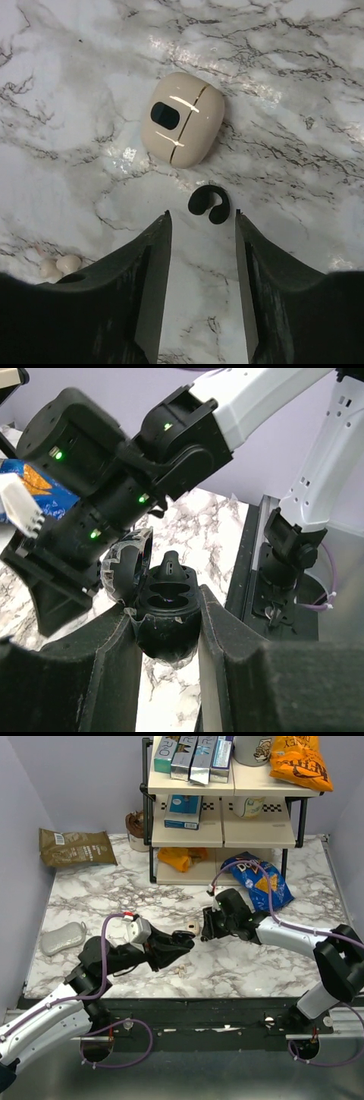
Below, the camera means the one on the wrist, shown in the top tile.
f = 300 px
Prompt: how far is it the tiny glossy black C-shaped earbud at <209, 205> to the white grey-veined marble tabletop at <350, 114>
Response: About 10.0 cm.

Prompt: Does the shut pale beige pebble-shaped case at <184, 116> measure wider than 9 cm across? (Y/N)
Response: N.

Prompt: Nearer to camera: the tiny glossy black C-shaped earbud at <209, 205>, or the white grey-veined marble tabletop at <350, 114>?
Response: The white grey-veined marble tabletop is the nearer one.

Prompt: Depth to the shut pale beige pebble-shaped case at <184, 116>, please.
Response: It's about 16.7 cm away.

